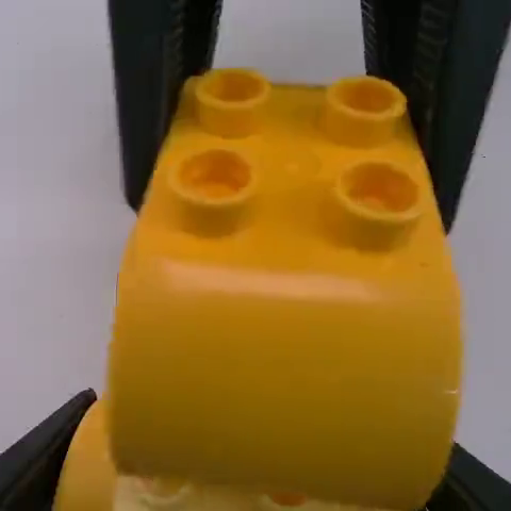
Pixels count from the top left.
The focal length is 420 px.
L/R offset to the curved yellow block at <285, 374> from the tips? 0.5 centimeters to the right.
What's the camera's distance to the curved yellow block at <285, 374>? 3.8 centimeters.
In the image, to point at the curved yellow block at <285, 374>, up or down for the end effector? Up.
